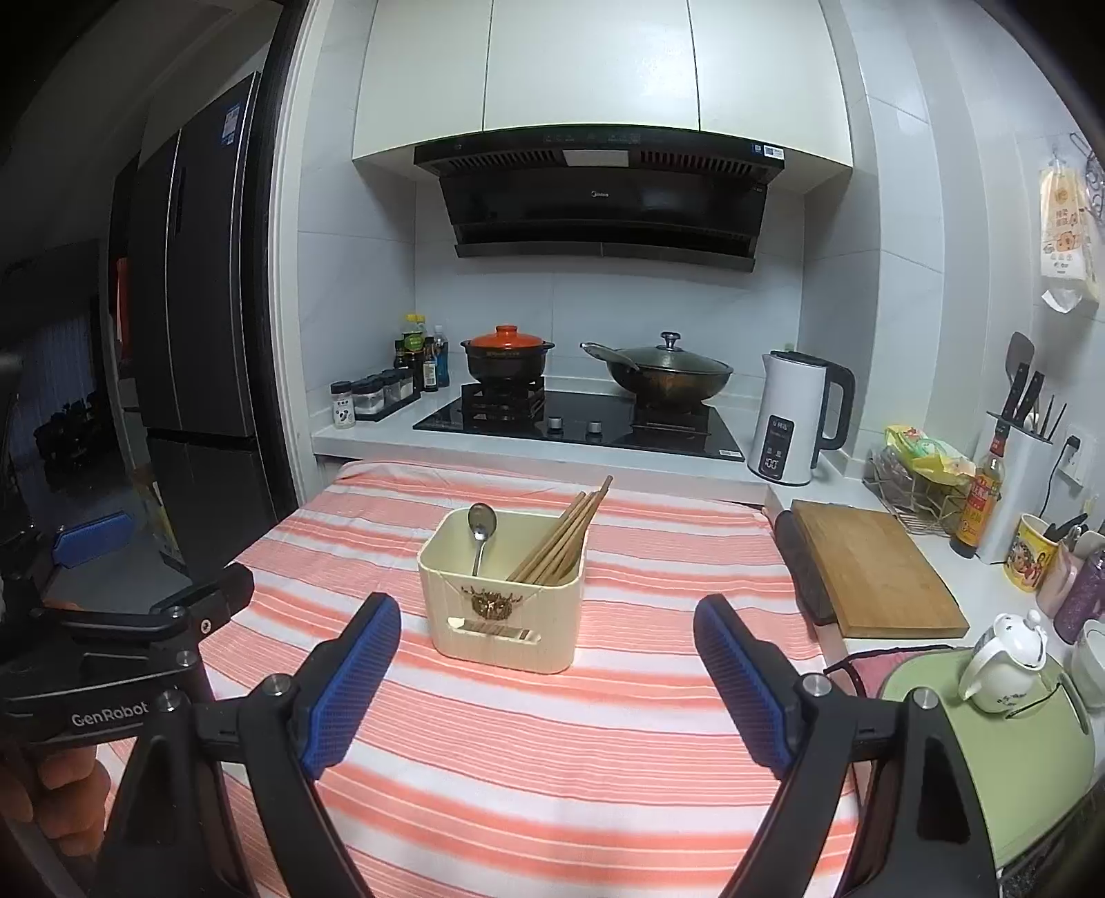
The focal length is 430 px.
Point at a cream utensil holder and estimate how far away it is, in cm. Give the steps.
Position in the image: (485, 619)
Edge pixels: (421, 580), (581, 598)
Size in pixels = sqrt((581 - 421)^2 + (598 - 580)^2) = 161 px
Actual size ≈ 15.6 cm
Distance from the camera = focal length * actual size / size in pixels = 430 * 15.6 / 161 = 41.7 cm
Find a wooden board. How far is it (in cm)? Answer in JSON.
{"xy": [884, 590], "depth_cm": 40.0}
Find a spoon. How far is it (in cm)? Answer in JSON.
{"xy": [481, 516], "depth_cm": 49.6}
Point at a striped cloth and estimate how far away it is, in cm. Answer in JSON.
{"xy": [612, 774], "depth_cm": 30.9}
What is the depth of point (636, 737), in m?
0.346
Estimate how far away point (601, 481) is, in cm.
81.3
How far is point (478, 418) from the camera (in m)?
1.028
